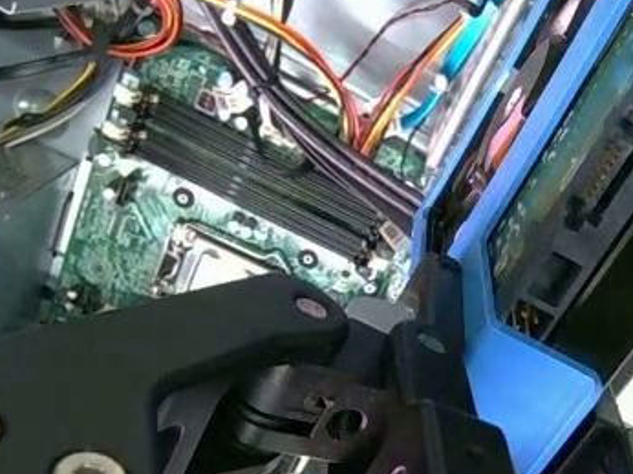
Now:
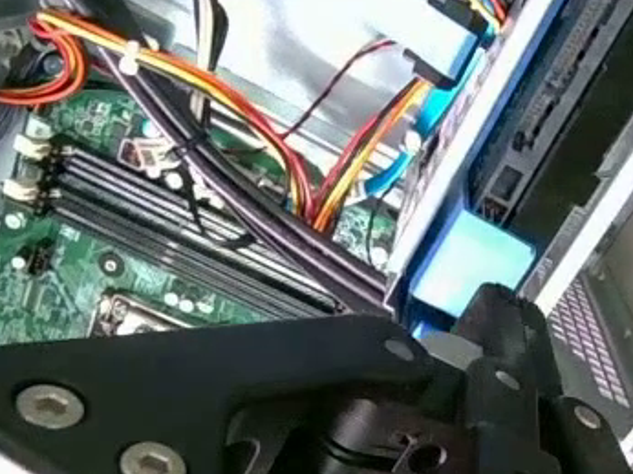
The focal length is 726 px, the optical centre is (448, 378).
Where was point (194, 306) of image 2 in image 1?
[252, 233]
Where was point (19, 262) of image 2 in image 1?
[109, 193]
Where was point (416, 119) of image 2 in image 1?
[443, 63]
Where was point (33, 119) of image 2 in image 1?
[127, 73]
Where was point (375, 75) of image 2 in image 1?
[407, 37]
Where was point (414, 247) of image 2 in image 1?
[446, 149]
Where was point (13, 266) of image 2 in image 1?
[103, 197]
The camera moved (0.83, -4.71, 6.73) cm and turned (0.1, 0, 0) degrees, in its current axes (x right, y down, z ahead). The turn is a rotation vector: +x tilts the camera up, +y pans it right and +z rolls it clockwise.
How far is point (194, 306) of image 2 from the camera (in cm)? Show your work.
Match in image 1: (252, 233)
Lens distortion: small
Without the rotation = (252, 233) rotated by (-0.1, 0, 0) degrees = (252, 234)
Parallax in y = 234 - 306 = -72 px
Pixels from centre = 234 - 378 = -144 px
Depth = (focal length · move down - pixels from centre · move ahead) / parallax = (726 · (-4.71) - (-144) · 6.73) / (-72) = (-3419.46 - (-969.12)) / (-72) = -2450.34 / (-72) = 34.0 cm
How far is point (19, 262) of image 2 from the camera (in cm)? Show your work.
Match in image 1: (109, 193)
Lens distortion: small
Without the rotation = (109, 193) rotated by (-0.1, 0, 0) degrees = (109, 194)
Parallax in x = 109 - 19 = 90 px
Pixels from centre = 109 - 448 = -339 px
Depth = (focal length · move right - pixels from centre · move ahead) / parallax = (726 · 0.83 - (-339) · 6.73) / 90 = (602.58 - (-2281.47)) / 90 = 2884.05 / 90 = 32.0 cm
